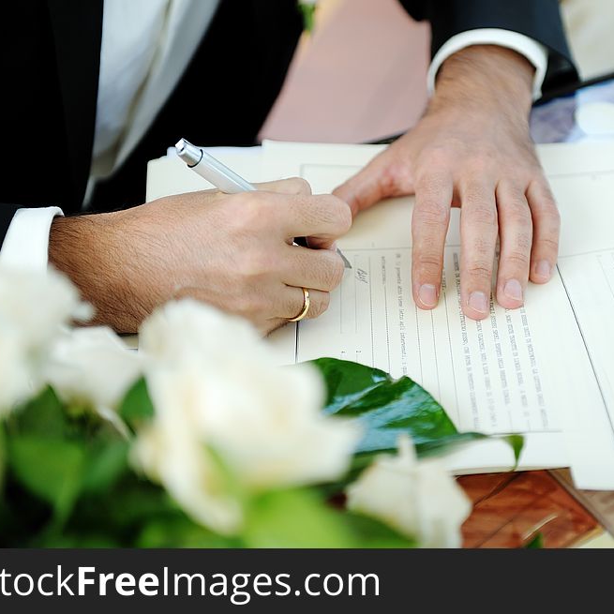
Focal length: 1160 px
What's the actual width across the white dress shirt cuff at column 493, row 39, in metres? 0.08 metres
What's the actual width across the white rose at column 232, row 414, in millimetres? 78 millimetres
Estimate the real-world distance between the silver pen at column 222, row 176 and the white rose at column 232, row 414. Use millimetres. 295 millimetres
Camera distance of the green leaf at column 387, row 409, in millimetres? 552 millimetres
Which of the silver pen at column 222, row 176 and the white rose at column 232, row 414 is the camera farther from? the silver pen
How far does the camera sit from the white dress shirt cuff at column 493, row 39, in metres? 0.86 metres
